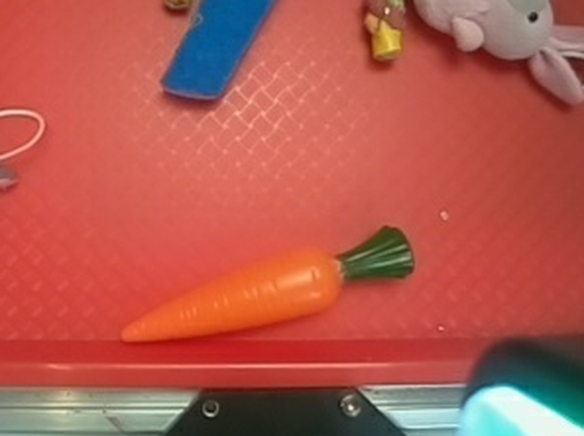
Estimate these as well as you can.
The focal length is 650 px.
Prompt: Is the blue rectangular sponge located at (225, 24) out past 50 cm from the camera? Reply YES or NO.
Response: NO

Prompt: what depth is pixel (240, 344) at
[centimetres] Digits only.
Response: 28.2

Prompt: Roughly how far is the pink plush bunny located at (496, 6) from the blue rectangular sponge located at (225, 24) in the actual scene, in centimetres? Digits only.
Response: 11.6

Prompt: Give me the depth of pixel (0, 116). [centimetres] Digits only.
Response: 28.2

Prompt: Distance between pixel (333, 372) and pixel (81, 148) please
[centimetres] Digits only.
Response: 14.8

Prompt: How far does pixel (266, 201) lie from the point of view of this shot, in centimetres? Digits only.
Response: 29.3

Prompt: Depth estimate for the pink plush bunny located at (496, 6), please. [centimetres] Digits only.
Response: 28.0

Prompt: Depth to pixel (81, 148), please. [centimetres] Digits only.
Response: 28.5

